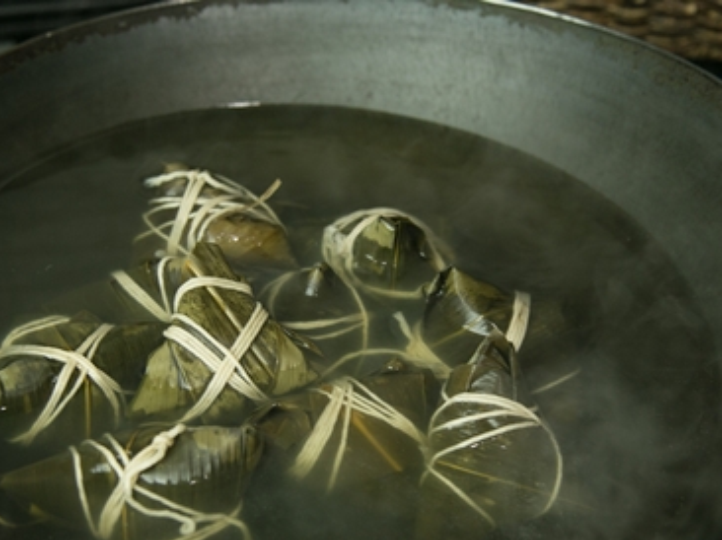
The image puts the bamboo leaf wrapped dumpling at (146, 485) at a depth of 45 centimetres.
